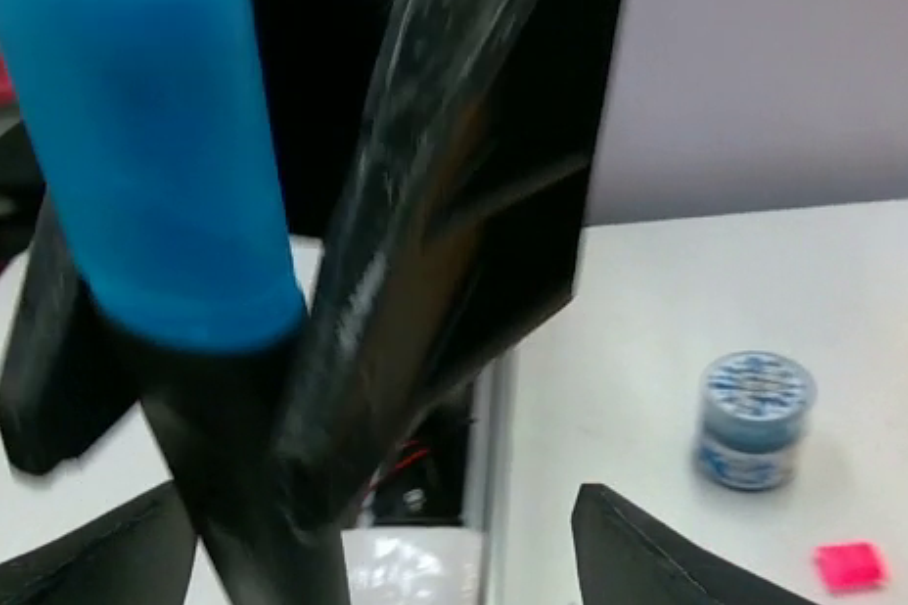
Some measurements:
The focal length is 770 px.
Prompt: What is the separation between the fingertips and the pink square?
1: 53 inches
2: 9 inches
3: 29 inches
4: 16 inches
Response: 4: 16 inches

